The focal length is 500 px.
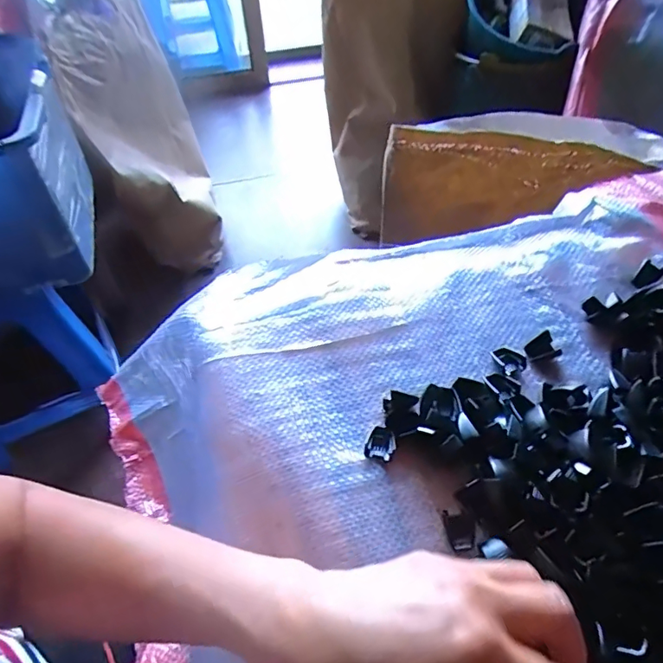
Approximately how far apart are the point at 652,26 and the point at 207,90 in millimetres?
1240

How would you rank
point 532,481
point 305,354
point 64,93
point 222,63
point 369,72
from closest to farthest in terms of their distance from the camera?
point 532,481, point 305,354, point 64,93, point 369,72, point 222,63

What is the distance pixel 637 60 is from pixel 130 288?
1.46 meters

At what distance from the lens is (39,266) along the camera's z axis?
77.9 cm

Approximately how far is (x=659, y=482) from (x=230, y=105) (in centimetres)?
180.7

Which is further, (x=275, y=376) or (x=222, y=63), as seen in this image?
(x=222, y=63)

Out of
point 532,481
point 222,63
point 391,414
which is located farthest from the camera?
point 222,63

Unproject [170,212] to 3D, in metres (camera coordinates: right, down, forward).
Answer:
(-0.416, -0.307, 1.292)

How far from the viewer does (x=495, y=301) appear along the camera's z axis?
404mm

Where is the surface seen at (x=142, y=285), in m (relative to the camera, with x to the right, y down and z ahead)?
(-0.601, -0.147, 1.593)

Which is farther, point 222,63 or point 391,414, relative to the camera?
point 222,63

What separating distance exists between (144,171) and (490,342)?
1.02 metres

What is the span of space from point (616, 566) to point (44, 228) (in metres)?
0.78

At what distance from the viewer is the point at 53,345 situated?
947 mm

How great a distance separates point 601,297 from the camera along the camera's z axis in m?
0.40

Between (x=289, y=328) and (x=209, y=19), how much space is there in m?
2.56

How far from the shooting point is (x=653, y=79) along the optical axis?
3.401 ft

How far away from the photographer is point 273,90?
1955mm

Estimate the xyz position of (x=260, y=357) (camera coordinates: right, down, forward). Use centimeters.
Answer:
(-5.3, 2.0, 37.5)

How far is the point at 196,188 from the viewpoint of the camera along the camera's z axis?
140.0cm

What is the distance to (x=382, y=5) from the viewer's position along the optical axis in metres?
1.20

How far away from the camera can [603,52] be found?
1016 mm
